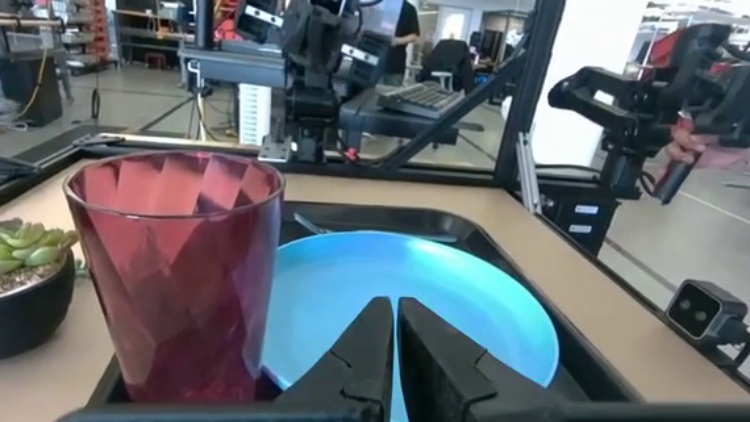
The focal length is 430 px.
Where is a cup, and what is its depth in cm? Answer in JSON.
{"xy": [175, 232], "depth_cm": 15.8}
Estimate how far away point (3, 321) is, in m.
0.28
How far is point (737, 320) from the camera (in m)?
0.39
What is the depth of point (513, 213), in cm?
75.7
